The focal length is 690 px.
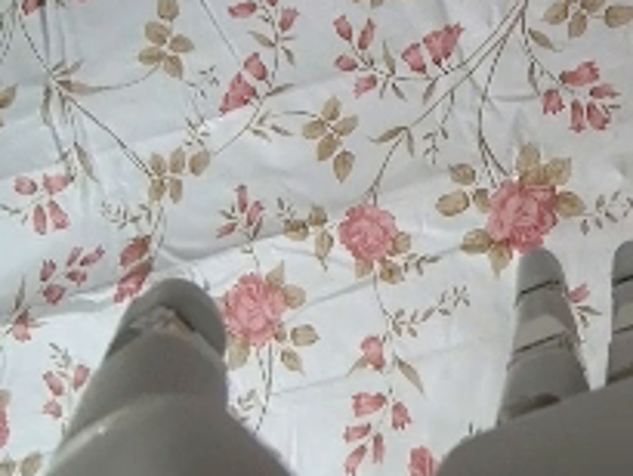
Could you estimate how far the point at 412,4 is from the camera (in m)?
0.58

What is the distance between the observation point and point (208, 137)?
667 millimetres

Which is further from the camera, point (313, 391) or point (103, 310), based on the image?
point (103, 310)

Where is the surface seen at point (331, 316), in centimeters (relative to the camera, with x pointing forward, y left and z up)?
(59.2, -1.8, -5.9)

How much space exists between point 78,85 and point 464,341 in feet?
1.38

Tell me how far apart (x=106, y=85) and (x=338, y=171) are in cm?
23.7

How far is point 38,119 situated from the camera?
734mm

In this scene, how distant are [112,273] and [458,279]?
31.9cm

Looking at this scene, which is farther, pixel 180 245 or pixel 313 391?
pixel 180 245

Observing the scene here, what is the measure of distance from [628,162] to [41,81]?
542 mm

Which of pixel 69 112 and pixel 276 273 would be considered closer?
pixel 276 273

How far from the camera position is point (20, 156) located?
74.2 centimetres

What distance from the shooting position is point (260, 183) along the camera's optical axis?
2.092 feet

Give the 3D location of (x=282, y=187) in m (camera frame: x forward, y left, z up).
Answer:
(0.626, 0.023, 0.041)

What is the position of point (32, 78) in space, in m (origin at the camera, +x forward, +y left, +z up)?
(0.740, 0.246, 0.138)

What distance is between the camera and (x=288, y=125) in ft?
2.06

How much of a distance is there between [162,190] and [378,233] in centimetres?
21.7

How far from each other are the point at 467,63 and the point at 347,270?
18.5cm

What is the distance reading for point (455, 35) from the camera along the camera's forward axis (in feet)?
1.83

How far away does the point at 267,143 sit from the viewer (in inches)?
25.14

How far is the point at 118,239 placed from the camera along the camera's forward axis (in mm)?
702
